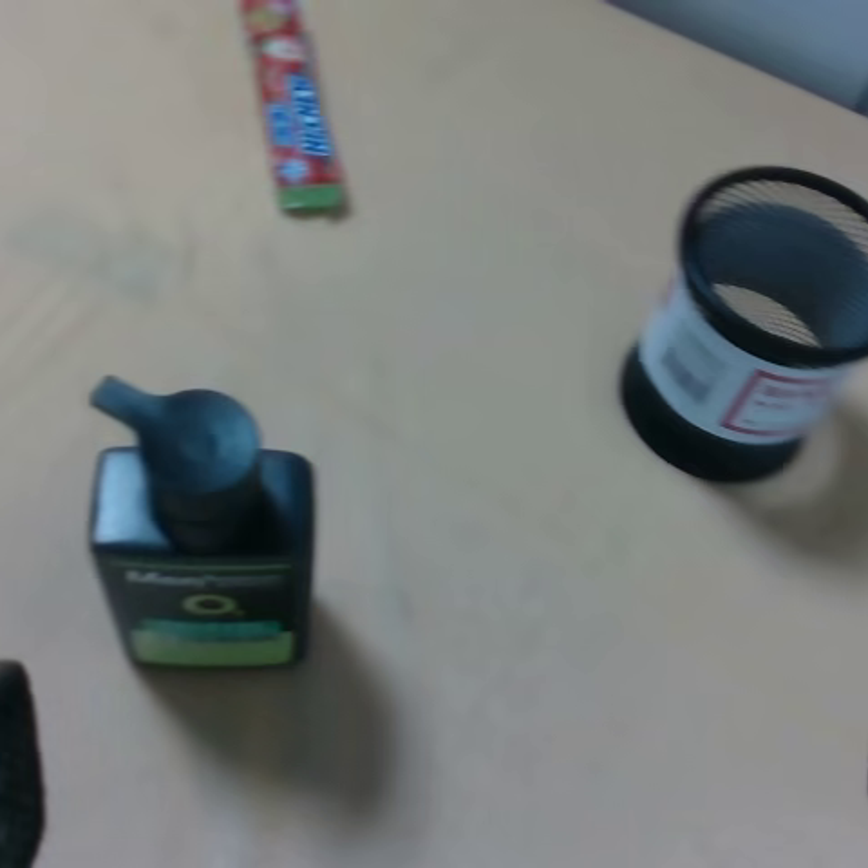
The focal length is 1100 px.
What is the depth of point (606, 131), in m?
0.562
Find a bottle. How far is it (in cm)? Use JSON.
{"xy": [201, 514], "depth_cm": 29.4}
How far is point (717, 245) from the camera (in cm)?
43.4
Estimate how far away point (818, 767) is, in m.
0.406
